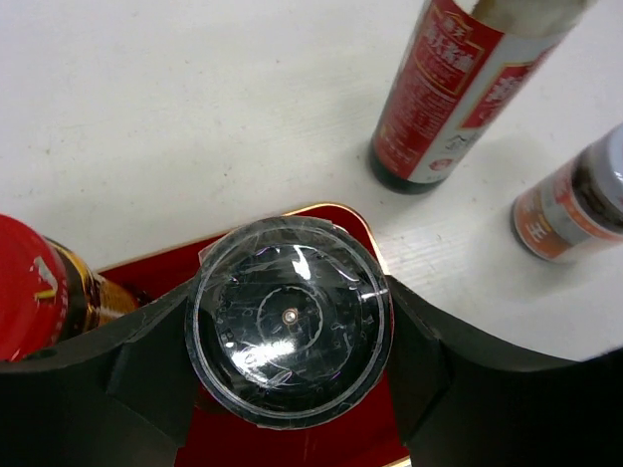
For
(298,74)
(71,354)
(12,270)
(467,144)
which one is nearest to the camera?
(71,354)

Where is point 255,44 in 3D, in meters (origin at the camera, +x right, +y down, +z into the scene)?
(-0.049, -0.163, 0.335)

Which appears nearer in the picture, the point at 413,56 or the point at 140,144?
the point at 413,56

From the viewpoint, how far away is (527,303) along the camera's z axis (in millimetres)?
278

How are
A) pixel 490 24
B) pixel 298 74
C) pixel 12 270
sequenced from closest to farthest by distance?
pixel 12 270 < pixel 490 24 < pixel 298 74

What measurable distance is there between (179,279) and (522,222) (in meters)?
0.247

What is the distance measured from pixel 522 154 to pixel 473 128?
136 millimetres

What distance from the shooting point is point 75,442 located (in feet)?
0.210

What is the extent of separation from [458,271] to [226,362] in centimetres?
21.7

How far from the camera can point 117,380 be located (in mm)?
75

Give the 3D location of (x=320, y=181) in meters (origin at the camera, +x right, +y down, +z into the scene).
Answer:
(0.007, -0.039, 0.296)

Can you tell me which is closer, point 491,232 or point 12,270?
point 12,270

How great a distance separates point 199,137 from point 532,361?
0.284 metres

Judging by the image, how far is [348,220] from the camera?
0.884ft

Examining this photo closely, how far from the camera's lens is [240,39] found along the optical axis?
336 mm

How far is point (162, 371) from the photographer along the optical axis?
0.320ft

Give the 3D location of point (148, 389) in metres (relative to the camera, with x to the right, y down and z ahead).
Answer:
(-0.038, 0.037, 0.089)

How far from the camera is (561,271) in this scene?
288 millimetres

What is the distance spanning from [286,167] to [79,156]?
15.6 centimetres

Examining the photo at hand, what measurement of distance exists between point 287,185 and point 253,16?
16.9 cm

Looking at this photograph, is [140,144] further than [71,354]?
Yes

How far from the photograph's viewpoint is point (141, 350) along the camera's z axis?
8.6 centimetres

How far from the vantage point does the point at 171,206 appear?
0.281 metres
